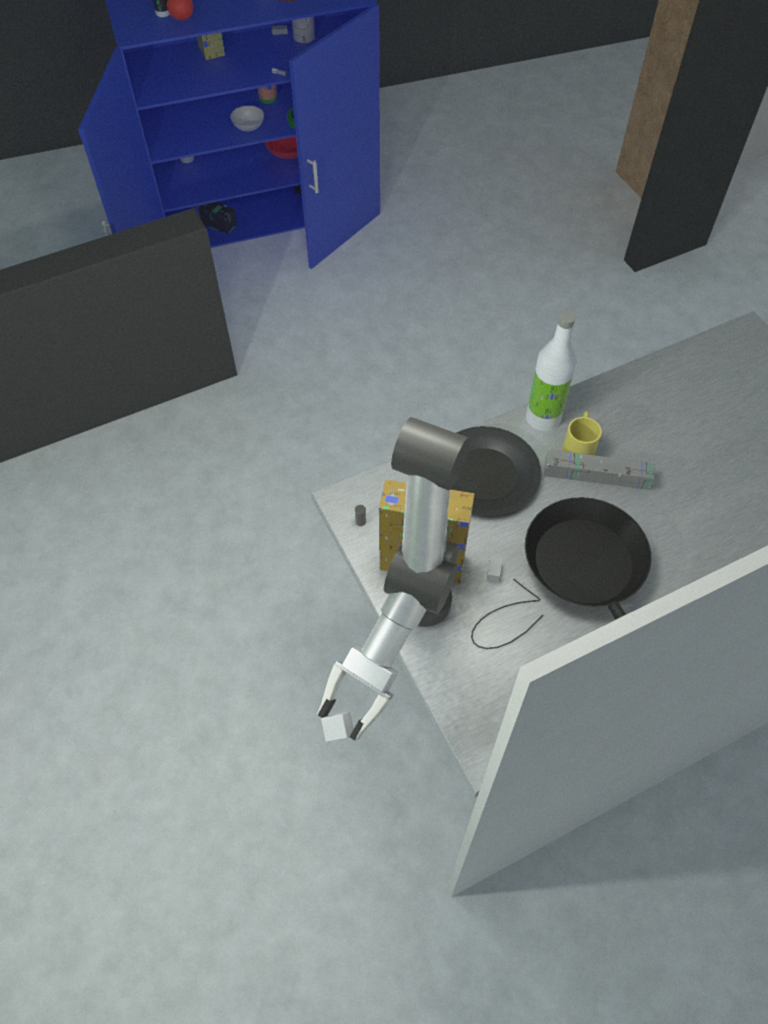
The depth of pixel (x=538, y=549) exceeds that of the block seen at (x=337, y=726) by 0.41 meters.
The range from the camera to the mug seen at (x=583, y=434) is 1.87 meters.
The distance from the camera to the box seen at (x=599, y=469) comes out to 1.80 meters.
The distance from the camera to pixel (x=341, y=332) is 3.15 meters.
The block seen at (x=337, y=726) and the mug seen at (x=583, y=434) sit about 0.87 meters from each other.
